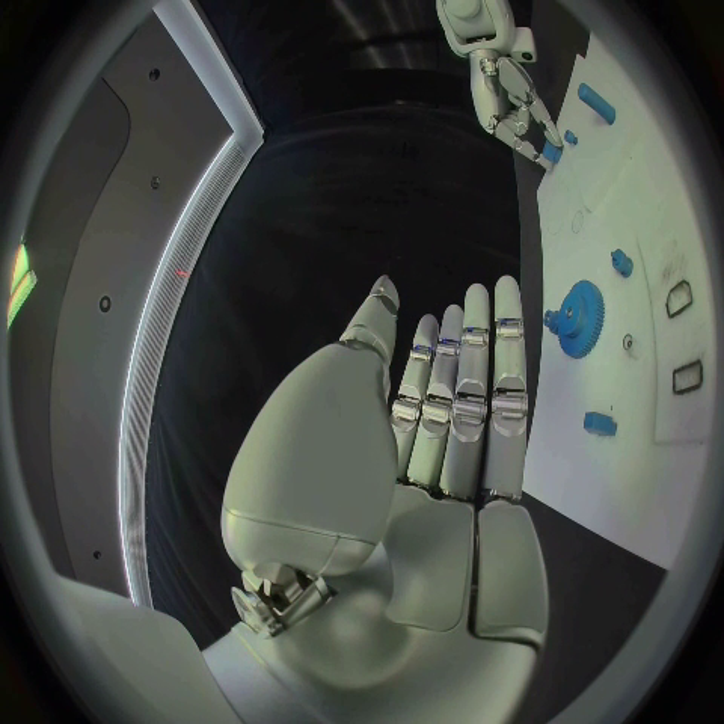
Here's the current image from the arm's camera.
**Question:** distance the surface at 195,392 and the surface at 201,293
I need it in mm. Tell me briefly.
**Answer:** ~419 mm

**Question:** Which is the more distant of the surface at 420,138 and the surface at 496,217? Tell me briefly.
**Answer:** The surface at 420,138 is the farther one.

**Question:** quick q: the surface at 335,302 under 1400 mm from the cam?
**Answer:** Yep

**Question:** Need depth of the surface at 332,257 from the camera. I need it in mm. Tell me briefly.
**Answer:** It's 643 mm away.

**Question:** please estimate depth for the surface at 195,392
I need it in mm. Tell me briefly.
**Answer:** Somewhere near 723 mm.

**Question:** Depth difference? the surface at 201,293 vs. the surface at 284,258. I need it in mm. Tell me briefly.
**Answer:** by 135 mm

